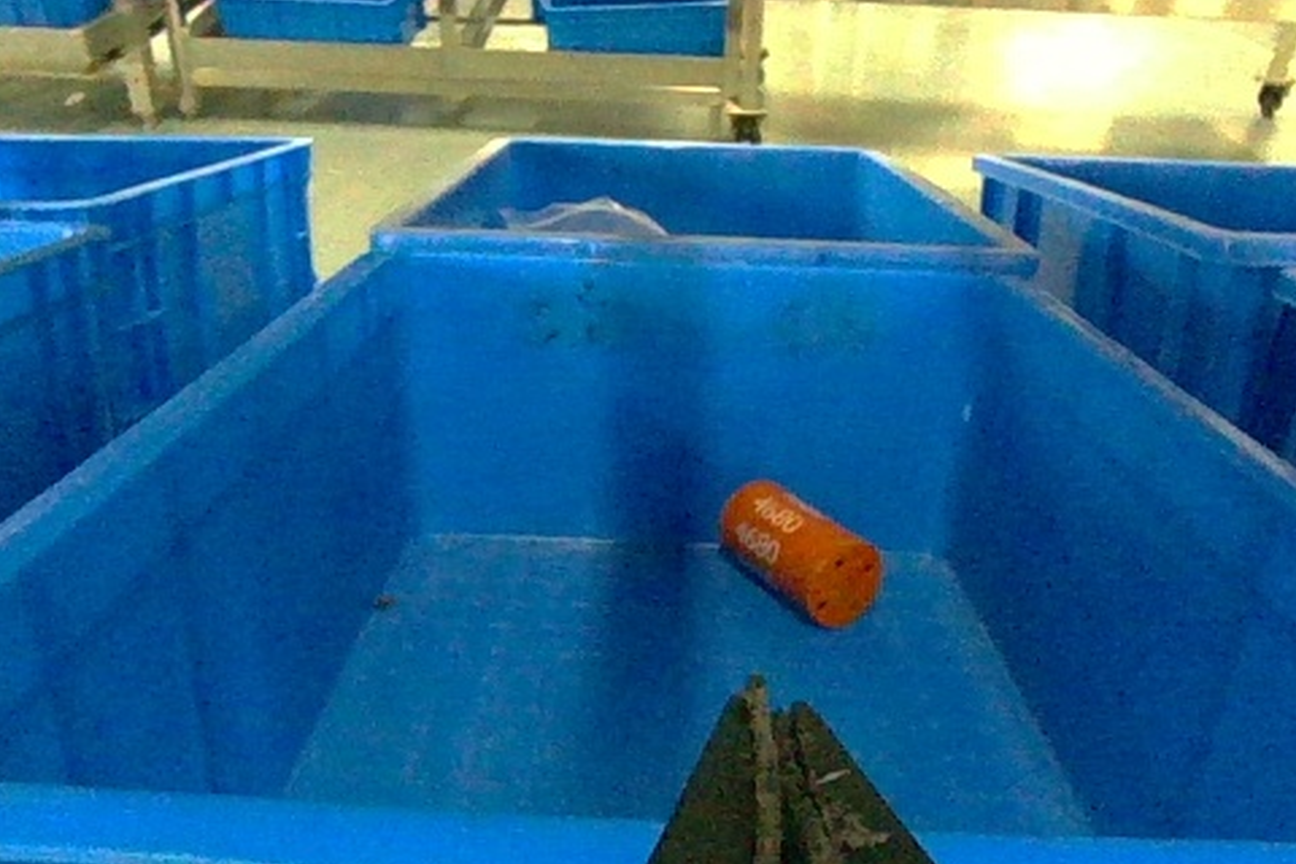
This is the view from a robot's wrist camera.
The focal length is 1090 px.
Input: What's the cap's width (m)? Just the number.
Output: 0.044
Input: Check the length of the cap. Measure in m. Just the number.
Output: 0.089
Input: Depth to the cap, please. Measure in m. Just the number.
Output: 0.507
